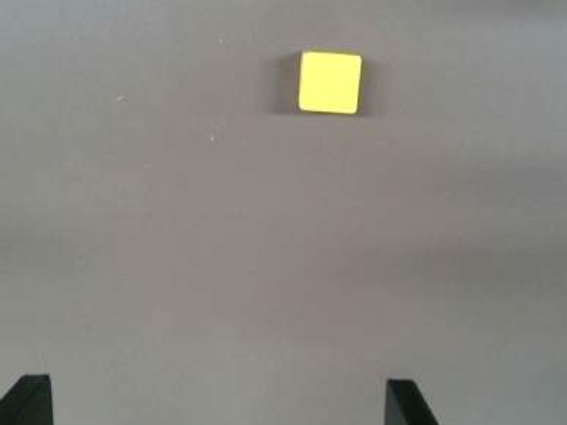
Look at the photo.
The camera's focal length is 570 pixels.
(1) Looking at the picture, what's the actual width of the block?
A. 54 millimeters
B. 103 millimeters
Solution: A
(2) How far is the block from me, looking through this camera?
A. 488 millimeters
B. 703 millimeters
Solution: A
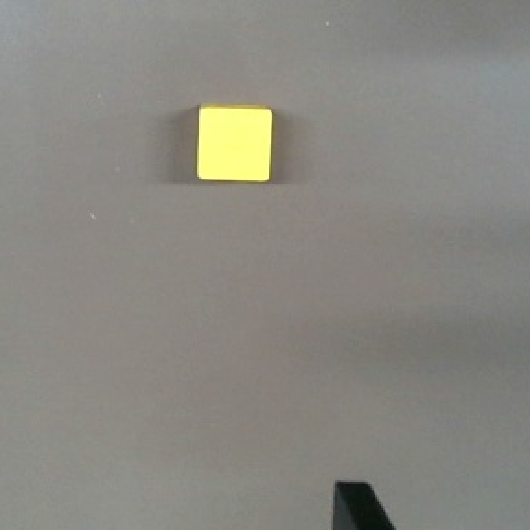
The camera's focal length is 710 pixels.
(3) How far is the block from me, looking through this camera?
A. 493 millimeters
B. 277 millimeters
Solution: A
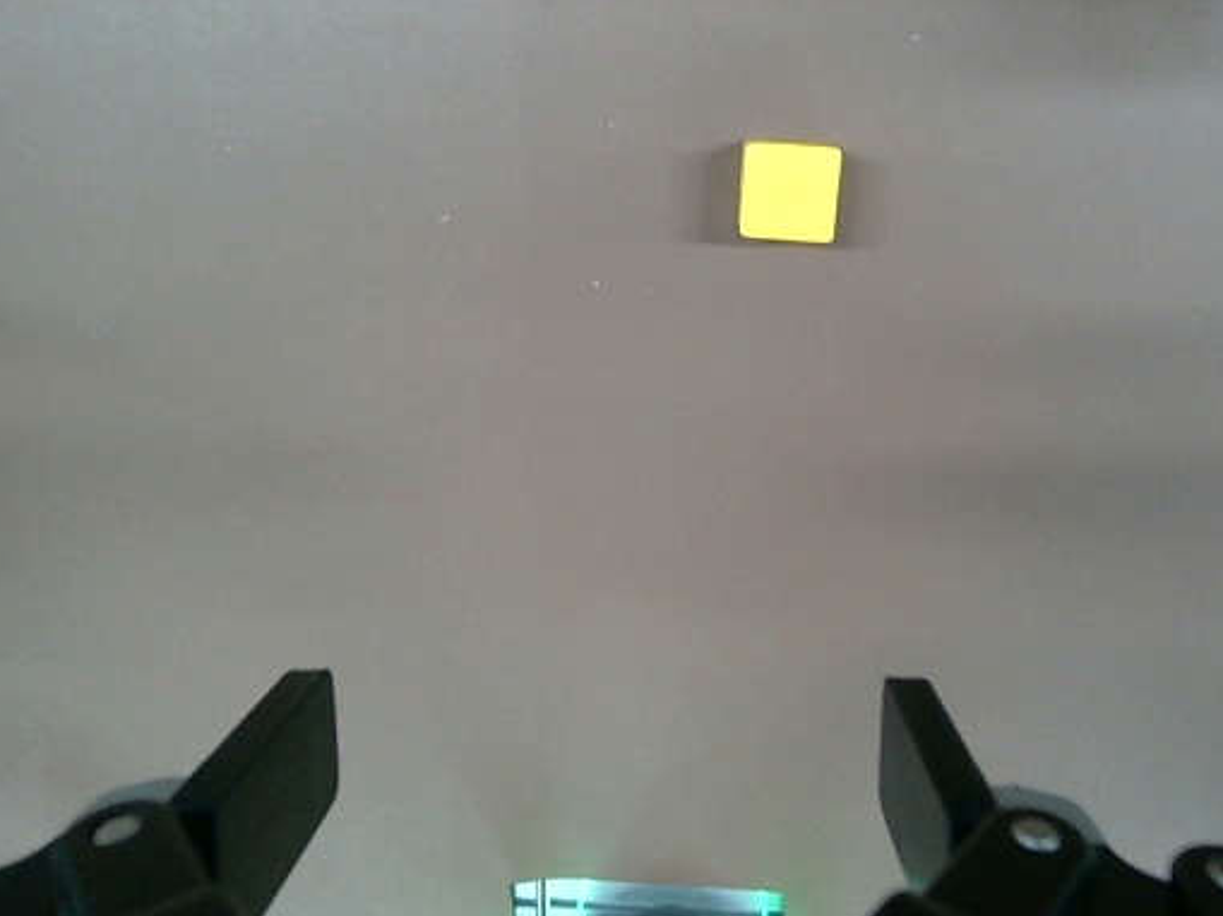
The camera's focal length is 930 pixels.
(4) How far is the block from me, looking through this camera?
A. 336 millimeters
B. 488 millimeters
Solution: B
